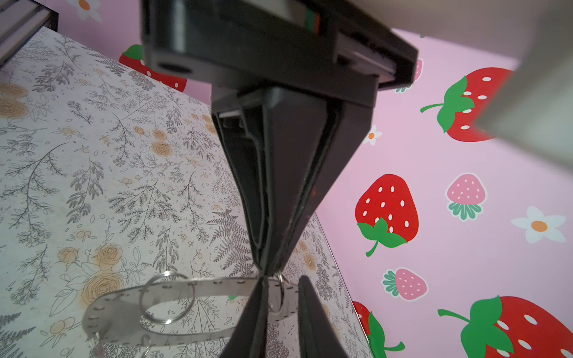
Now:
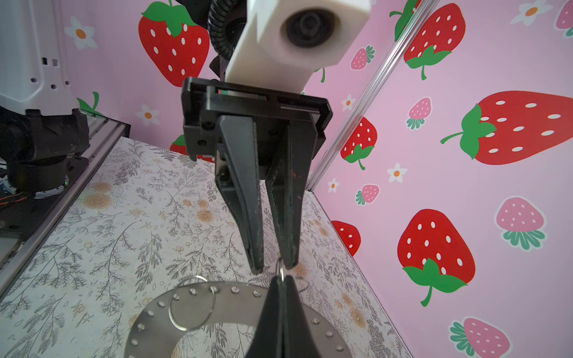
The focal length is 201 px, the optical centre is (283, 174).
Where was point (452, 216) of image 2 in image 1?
[411, 183]
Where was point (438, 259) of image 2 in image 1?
[389, 220]
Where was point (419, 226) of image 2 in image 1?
[380, 189]
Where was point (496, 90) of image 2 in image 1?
[485, 65]
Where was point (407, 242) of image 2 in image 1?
[365, 202]
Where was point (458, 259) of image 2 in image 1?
[406, 221]
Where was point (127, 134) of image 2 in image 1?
[54, 26]
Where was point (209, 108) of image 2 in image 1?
moved
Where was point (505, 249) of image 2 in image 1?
[447, 217]
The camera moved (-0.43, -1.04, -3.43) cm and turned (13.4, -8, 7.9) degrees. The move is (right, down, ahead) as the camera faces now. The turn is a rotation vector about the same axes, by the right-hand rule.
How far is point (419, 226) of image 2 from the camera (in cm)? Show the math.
Same point in image 1: (380, 189)
Lens distortion: small
Without the rotation = (380, 189) rotated by (-13.4, 8, -7.9) degrees = (427, 224)
Shift in x = 427 - 419 = 8 px, too small to triangulate
Depth by eye ≈ 55.6 cm
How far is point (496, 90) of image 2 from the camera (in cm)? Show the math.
Same point in image 1: (485, 65)
Lens distortion: small, but non-square pixels can throw off triangulation
Depth by eye ≈ 48.8 cm
